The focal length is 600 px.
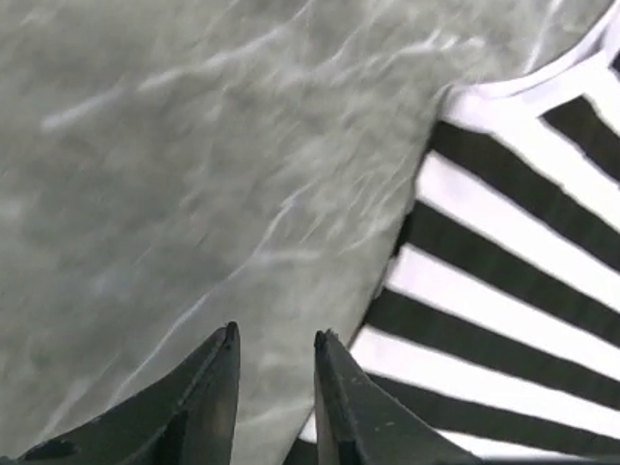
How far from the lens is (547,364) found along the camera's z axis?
340 millimetres

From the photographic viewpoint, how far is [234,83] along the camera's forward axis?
19.6cm

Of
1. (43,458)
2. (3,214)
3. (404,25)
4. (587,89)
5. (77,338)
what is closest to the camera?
(43,458)

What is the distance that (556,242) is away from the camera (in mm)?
309

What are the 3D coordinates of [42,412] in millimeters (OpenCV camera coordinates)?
(-90, 60, 194)

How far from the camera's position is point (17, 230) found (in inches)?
6.87

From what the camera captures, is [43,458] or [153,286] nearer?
[43,458]

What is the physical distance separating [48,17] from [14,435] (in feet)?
0.430

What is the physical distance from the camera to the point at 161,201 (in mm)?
195

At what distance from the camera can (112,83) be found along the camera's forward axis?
0.580 feet

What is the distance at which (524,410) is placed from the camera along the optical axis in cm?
34.3

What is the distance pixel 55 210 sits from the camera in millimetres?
179

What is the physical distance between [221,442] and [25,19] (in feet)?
0.402

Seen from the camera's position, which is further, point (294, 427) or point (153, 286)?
point (294, 427)

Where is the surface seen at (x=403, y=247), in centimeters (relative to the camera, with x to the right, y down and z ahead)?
(3.9, 0.6, 25.5)

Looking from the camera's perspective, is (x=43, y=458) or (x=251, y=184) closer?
(x=43, y=458)

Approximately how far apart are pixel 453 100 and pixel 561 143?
0.073 m

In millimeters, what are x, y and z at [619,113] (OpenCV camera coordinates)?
(153, -58, 302)

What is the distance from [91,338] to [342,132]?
0.375 ft

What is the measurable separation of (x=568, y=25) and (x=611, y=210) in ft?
0.358

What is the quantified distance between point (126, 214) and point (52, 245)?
0.079ft

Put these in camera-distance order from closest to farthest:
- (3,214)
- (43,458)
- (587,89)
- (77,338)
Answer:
(43,458) < (3,214) < (77,338) < (587,89)

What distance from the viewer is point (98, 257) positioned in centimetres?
18.9
